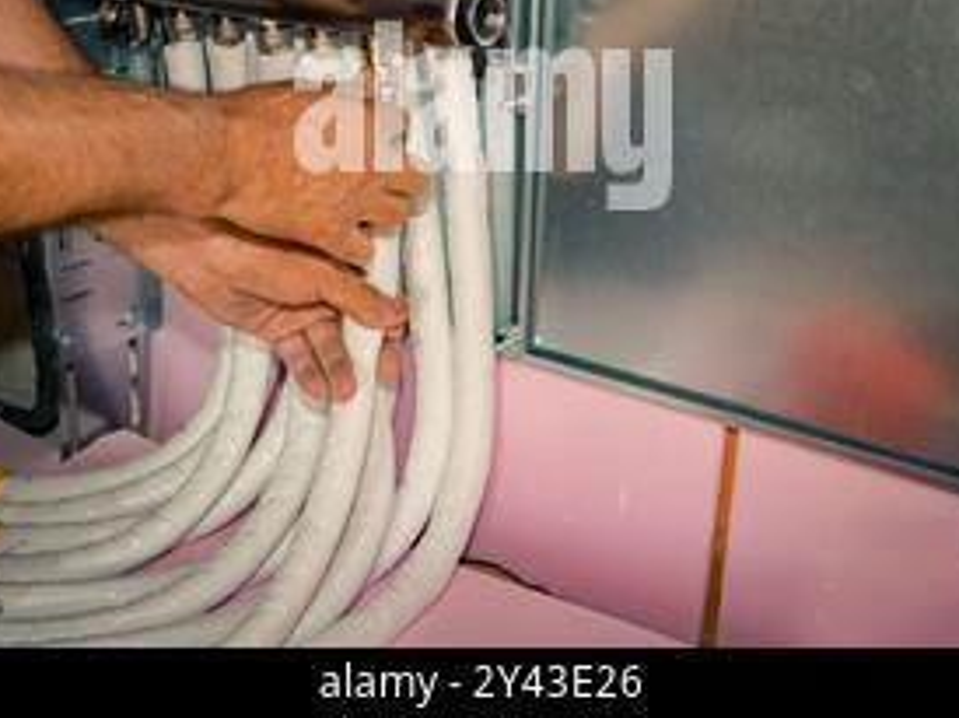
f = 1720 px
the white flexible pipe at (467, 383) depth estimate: 1.2 metres
